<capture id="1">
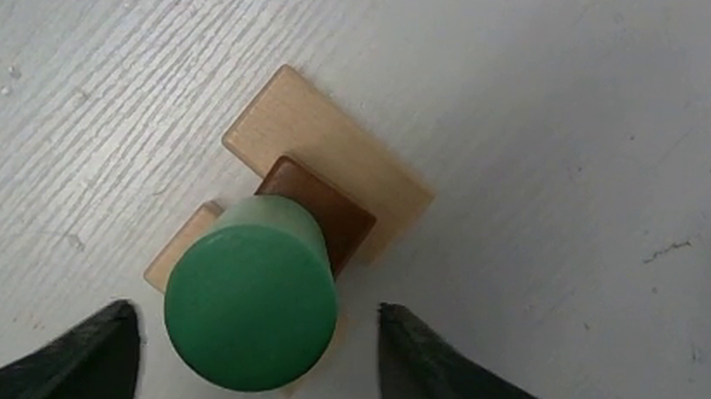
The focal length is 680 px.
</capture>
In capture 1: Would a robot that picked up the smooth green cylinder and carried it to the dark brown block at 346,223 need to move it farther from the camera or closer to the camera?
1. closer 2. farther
2
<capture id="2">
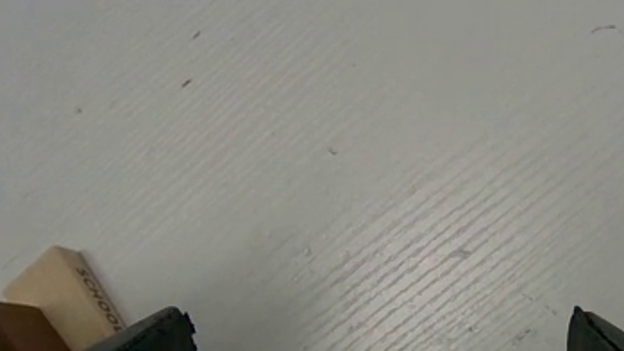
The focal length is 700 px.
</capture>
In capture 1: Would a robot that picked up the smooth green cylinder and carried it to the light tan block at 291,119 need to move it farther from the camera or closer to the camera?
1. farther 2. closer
1
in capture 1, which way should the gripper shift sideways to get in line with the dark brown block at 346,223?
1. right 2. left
1
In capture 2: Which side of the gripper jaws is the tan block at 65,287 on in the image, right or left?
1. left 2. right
1
